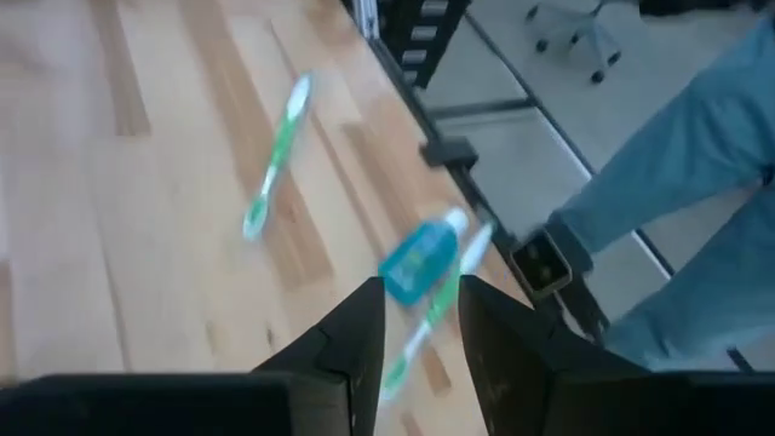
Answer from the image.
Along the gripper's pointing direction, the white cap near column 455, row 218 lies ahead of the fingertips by 20.7 cm.
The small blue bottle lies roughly 17.5 cm from the fingertips.
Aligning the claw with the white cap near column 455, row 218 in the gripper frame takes 4.3 cm right and 5.2 cm down.
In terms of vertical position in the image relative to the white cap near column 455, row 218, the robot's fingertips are further down.
